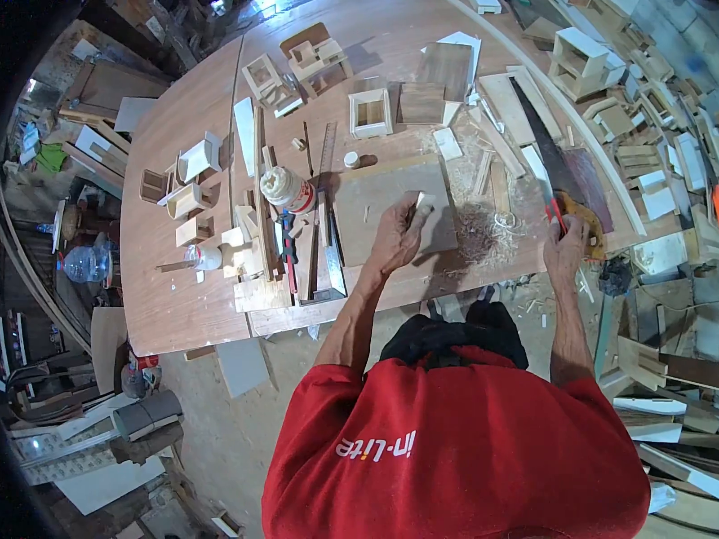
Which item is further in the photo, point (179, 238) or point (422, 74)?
point (179, 238)

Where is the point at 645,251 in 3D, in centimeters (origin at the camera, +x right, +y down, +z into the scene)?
(69.8, -5.6, 40.5)

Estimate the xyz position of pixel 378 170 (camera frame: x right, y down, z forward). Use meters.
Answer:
(0.037, -0.214, 0.574)

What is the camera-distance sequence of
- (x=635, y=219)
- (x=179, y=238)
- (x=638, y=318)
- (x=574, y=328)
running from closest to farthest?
(x=574, y=328)
(x=635, y=219)
(x=179, y=238)
(x=638, y=318)

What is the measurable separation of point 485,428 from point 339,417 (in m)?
0.151

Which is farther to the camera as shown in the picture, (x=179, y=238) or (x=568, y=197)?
(x=179, y=238)

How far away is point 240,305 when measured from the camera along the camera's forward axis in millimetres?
671

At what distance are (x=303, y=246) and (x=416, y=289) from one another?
273 mm

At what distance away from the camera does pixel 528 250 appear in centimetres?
49.8

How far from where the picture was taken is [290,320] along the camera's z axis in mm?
633

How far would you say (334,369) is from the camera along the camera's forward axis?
0.383 meters

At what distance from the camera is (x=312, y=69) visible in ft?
1.823

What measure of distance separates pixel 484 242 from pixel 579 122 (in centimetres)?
42.5

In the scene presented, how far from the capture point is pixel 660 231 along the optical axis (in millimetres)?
375

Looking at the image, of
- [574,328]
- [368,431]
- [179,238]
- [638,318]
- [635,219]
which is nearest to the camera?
[368,431]

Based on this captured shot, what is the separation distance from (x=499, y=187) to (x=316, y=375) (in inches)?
19.87

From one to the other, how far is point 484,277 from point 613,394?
1.429 m

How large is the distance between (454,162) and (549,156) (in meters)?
0.217

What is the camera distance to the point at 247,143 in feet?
2.280

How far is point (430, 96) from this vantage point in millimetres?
544

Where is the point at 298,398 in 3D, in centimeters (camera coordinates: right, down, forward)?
(-8.9, 17.4, 34.5)

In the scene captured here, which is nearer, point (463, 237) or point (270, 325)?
point (463, 237)

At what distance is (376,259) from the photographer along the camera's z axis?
15.80 inches
